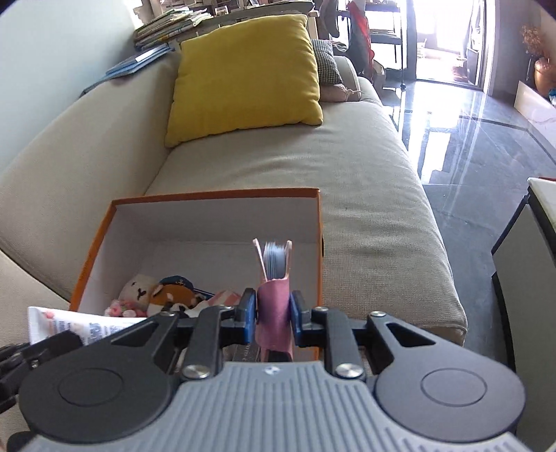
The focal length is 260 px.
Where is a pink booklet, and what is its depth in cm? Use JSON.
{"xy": [274, 302], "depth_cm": 12.3}
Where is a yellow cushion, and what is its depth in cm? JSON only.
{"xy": [243, 76], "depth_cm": 60.0}
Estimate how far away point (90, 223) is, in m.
0.426
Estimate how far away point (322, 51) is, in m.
0.665
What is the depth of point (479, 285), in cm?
71.9
